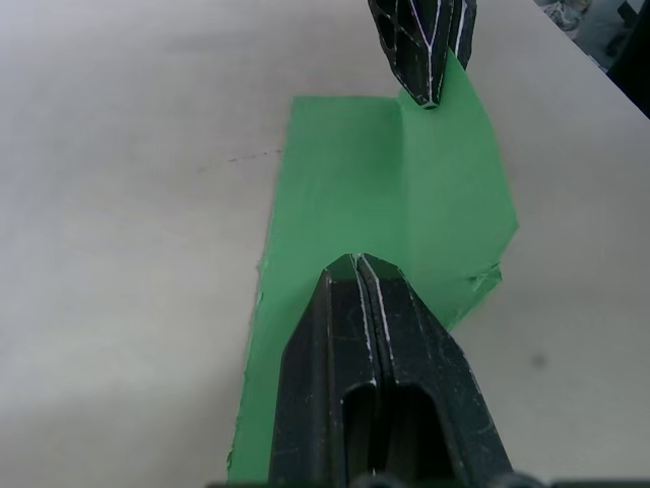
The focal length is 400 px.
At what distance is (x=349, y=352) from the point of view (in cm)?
6.2

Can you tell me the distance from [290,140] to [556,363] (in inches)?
4.17

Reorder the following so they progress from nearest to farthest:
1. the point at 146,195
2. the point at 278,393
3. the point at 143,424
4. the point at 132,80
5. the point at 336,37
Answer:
the point at 278,393
the point at 143,424
the point at 146,195
the point at 132,80
the point at 336,37

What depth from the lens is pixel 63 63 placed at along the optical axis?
5.99 inches

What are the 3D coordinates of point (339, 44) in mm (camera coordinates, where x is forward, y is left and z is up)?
(180, -7, 90)

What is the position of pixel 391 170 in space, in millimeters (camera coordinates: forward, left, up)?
(130, -22, 24)

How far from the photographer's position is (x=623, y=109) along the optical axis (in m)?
0.173

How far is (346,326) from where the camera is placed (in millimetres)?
67

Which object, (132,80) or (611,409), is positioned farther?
(132,80)

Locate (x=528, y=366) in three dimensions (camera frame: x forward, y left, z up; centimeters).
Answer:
(10.3, -5.3, -3.2)

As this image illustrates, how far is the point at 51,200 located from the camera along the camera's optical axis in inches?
4.64

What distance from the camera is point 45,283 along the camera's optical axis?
10.4 centimetres

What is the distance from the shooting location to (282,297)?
0.105 m

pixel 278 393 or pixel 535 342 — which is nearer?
pixel 278 393

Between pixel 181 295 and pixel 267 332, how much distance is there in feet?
0.083

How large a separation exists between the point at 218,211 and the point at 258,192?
0.014 metres

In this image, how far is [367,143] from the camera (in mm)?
139

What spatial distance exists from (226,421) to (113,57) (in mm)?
146

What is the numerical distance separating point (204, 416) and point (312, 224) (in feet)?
0.189

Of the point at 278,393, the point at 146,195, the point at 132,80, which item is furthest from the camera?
the point at 132,80

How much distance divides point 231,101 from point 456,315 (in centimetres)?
11.1

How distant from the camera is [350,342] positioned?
0.064 meters
